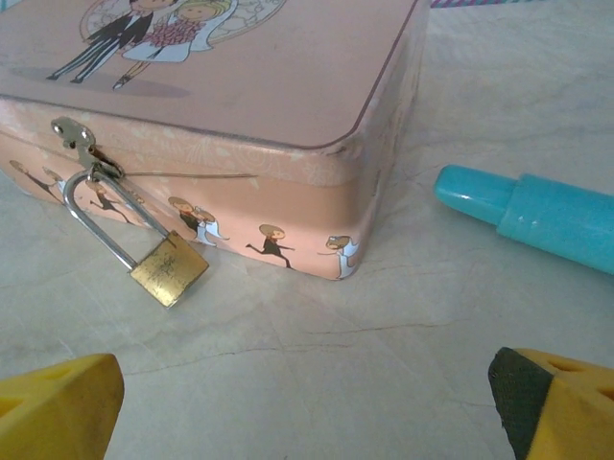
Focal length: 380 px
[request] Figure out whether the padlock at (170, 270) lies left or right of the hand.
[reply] left
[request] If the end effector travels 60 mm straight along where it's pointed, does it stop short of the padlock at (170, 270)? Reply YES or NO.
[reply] YES
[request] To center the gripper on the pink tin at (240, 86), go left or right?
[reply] left
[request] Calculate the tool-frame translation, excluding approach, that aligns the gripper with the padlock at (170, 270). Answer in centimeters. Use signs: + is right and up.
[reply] [-6.6, -2.6]
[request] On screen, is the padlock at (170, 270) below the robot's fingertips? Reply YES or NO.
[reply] NO
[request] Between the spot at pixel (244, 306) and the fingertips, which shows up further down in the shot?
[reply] the fingertips
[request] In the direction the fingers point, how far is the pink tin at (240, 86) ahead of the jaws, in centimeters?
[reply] 9.1
